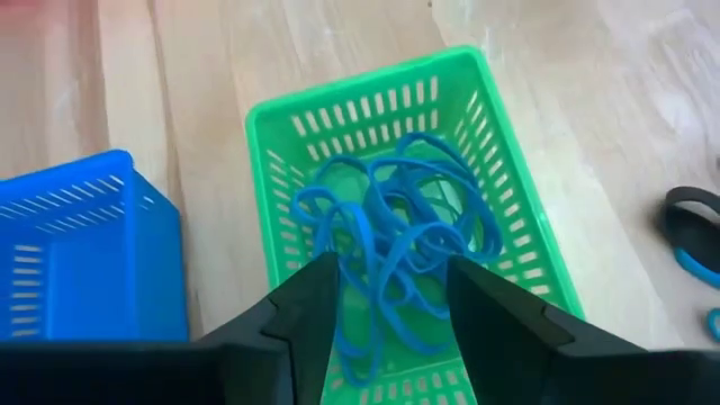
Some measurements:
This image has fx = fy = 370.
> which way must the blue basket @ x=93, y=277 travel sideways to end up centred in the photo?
right
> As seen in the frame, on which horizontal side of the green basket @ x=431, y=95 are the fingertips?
left
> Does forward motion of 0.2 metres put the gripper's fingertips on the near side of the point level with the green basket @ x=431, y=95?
Nope.
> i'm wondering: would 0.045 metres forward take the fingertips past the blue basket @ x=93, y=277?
Nope.
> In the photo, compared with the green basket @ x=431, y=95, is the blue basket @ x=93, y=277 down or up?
down
